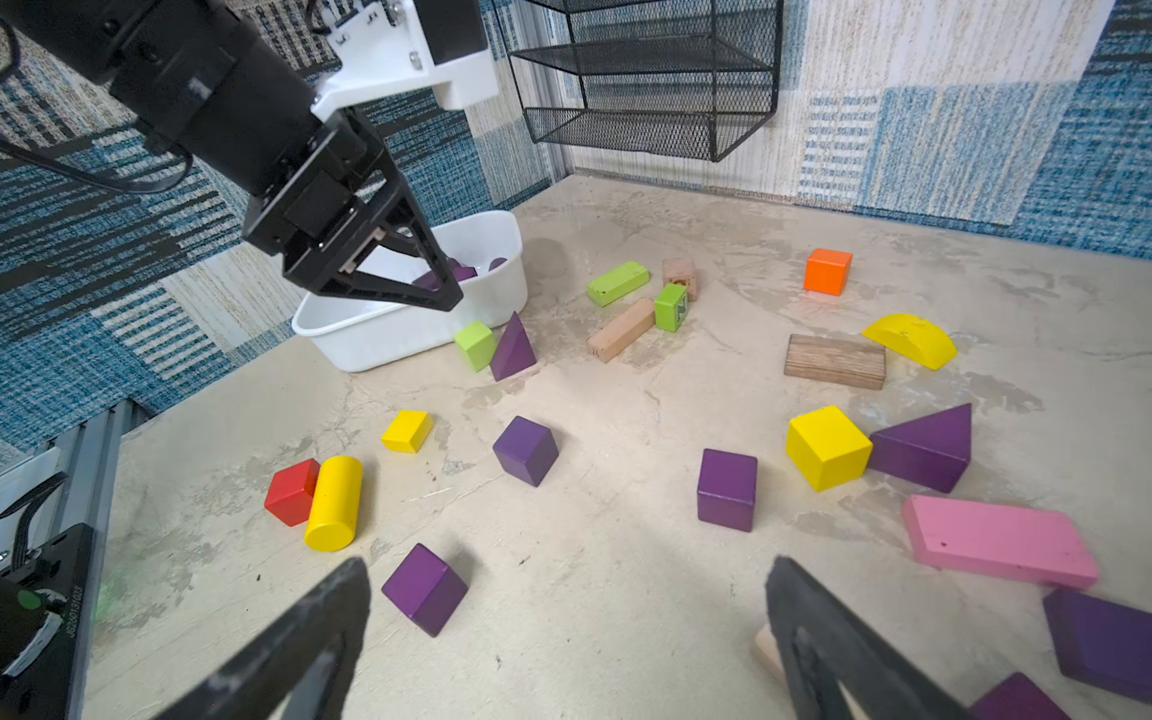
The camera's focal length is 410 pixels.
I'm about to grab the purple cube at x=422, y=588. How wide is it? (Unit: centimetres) 4.0
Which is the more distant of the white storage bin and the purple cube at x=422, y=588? white storage bin
